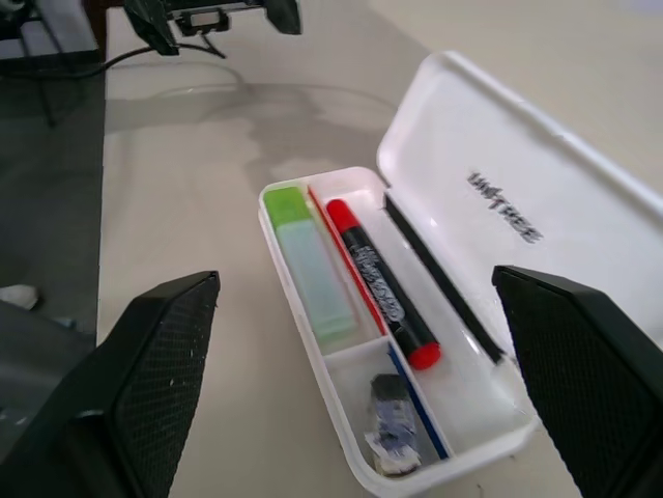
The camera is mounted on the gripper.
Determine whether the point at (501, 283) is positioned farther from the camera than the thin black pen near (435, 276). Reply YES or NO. NO
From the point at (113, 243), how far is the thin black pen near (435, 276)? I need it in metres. I'd say 0.214 m.
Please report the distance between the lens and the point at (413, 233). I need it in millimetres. The camera is 274 mm from the point at (413, 233).
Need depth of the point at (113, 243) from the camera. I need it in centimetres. It's about 27.5 cm away.
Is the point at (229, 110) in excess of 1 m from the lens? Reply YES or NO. NO
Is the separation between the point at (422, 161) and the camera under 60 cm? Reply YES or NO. YES
